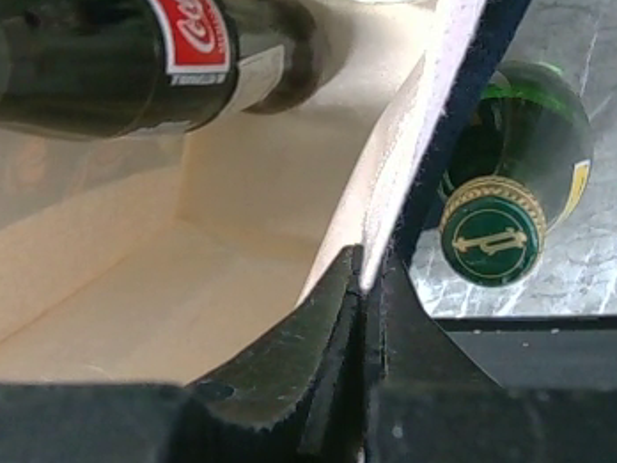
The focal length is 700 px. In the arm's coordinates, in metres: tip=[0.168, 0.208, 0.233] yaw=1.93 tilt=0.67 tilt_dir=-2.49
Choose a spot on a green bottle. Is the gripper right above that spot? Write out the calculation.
Green bottle: at (520, 151)
Where the gripper would land: (488, 114)
Offset right in the picture ≈ 0.025 m
Offset up in the picture ≈ 0.008 m, ignoring height (the point only appears below the landing spot because of the viewpoint)
Picture right, in the arm's axes = (cos(yaw), sin(yaw)) = (cos(1.93), sin(1.93)) = (-0.352, 0.936)
Picture up, in the arm's axes = (-sin(yaw), cos(yaw)) = (-0.936, -0.352)
Move = offset right × picture right + offset up × picture up = 0.025 × (-0.352, 0.936) + 0.008 × (-0.936, -0.352) = (-0.016, 0.021) m
Target = tip + move = (0.168, 0.208) + (-0.016, 0.021) = (0.152, 0.229) m
Distance to move = √((-0.016)² + 0.021²) = 0.026 m
Lined up (within 0.02 m)? 0.026 ≥ 0.02, so no
